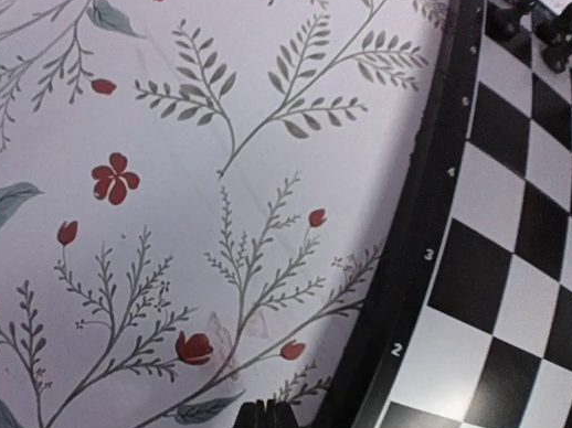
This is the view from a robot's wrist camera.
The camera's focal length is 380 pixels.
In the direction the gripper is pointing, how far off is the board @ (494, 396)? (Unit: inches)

About 0.3 inches, forward only.

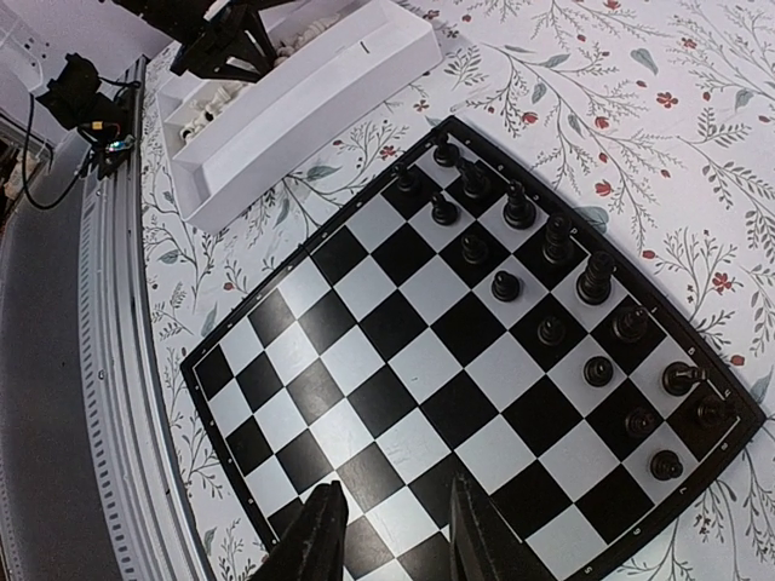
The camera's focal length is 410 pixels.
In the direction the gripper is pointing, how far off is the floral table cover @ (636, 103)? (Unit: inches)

About 8.4 inches, forward only.

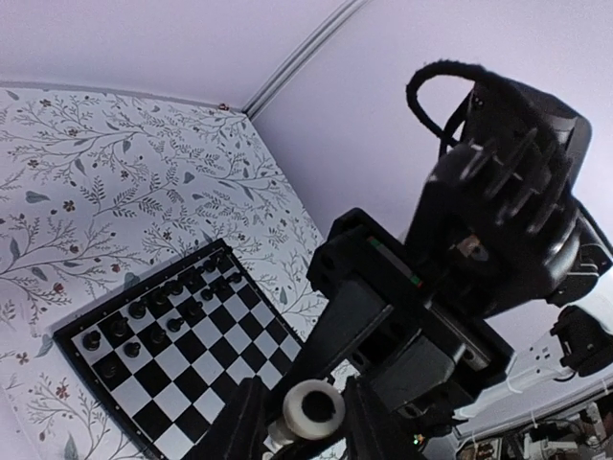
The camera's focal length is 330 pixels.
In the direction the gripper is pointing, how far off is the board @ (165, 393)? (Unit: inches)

About 4.8 inches, forward only.

